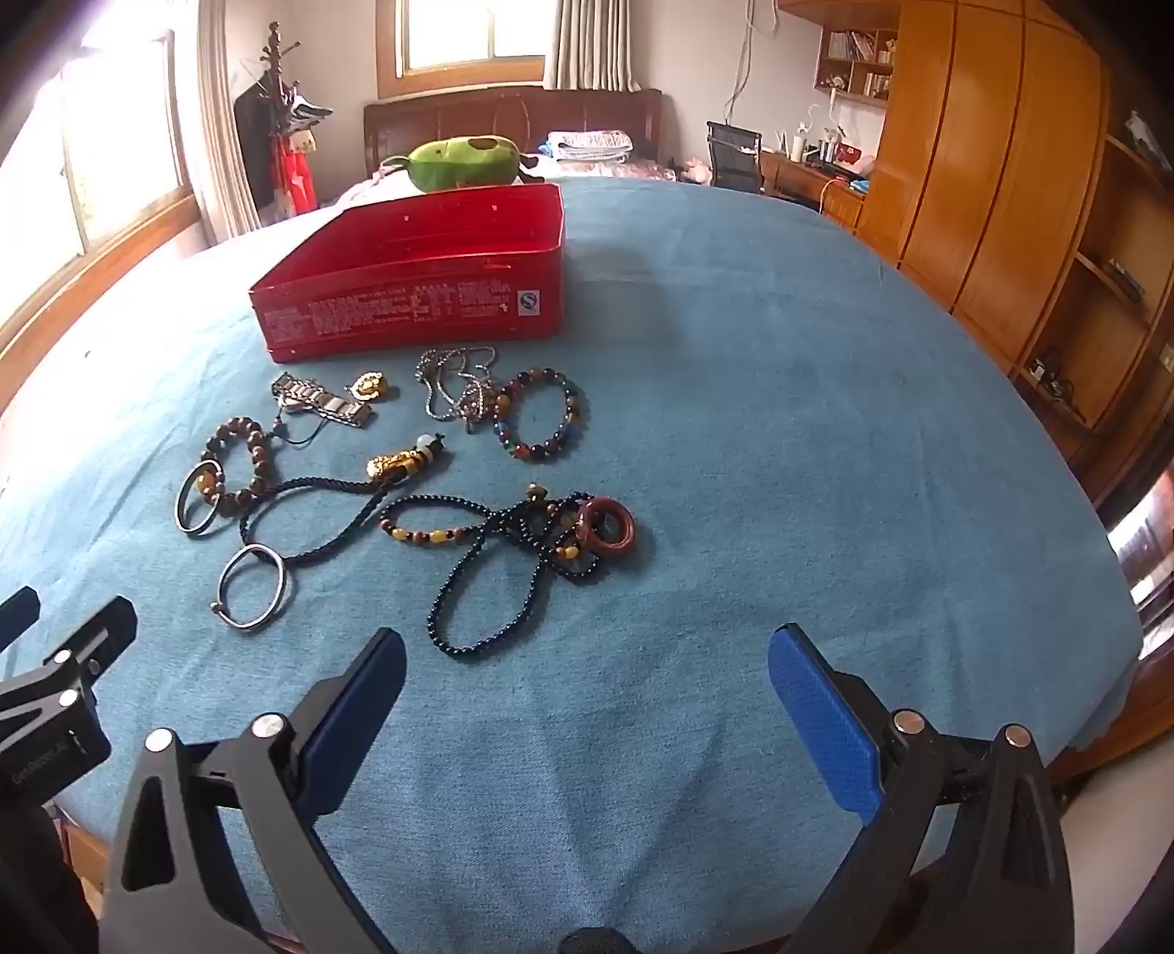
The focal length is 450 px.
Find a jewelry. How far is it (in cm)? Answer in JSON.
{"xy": [527, 452], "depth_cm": 23.9}
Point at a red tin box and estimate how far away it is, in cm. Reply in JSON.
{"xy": [462, 263], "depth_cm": 25.8}
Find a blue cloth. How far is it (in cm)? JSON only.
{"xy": [817, 455], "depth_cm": 25.5}
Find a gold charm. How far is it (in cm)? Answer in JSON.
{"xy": [373, 385], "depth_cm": 26.4}
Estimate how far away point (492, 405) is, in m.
0.263
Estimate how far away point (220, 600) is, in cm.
17.2
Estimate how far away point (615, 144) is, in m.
1.859
